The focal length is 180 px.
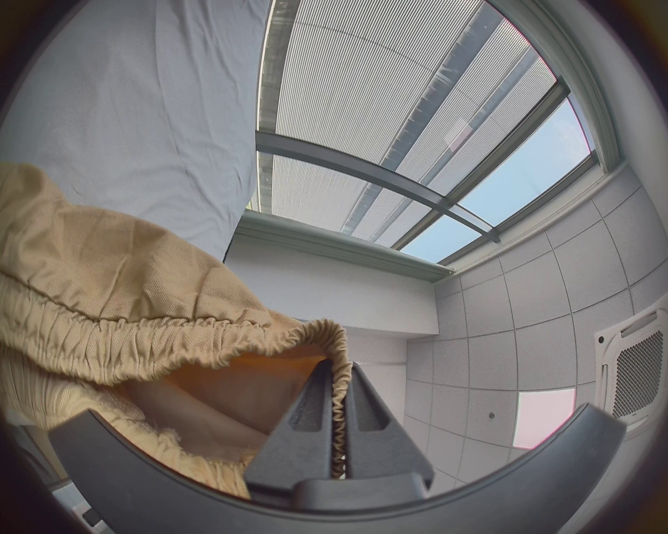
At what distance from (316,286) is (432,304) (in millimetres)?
1769

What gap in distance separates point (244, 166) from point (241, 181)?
0.314 ft

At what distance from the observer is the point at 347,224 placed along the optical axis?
181.9 cm

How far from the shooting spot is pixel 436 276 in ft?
7.94

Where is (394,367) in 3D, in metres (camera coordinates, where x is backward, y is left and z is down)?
(-2.683, -1.021, 1.678)

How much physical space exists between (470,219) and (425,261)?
775mm

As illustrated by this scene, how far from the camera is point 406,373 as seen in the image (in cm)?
269.9

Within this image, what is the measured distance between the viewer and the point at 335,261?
2.20 meters

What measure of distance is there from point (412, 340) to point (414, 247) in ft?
5.46

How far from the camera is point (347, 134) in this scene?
42.63 inches

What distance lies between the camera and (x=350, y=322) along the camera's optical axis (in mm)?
1982

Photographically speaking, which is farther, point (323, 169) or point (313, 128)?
point (323, 169)

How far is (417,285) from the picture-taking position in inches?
98.40

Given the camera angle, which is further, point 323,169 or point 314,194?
point 314,194

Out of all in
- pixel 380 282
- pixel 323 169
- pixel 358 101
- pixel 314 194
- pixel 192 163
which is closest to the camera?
pixel 192 163

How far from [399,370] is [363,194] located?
2.81 meters

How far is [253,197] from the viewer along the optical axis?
1.53m

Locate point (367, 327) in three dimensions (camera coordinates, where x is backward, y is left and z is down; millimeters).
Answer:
(-2026, -401, 707)

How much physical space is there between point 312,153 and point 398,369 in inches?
126.44

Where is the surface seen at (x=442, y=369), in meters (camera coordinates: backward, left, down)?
(-2.079, -1.520, 1.434)

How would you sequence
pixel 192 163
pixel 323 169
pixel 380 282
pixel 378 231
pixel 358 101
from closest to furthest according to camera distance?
pixel 192 163, pixel 358 101, pixel 323 169, pixel 378 231, pixel 380 282

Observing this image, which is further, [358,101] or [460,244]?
[460,244]

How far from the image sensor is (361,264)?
2.24 metres
